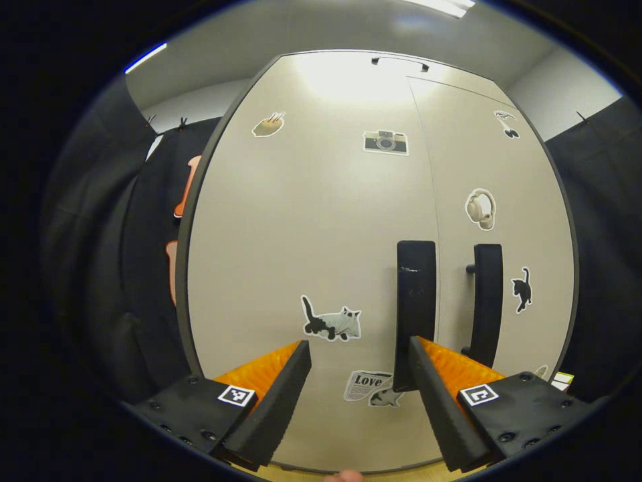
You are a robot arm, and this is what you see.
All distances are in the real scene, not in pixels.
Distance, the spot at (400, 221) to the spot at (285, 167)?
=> 12.8 centimetres
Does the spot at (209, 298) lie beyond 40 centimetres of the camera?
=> no
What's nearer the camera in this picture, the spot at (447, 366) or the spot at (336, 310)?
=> the spot at (447, 366)
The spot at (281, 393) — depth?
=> 8.1 centimetres
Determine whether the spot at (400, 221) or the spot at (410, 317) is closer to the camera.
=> the spot at (410, 317)
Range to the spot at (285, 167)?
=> 20.3 centimetres
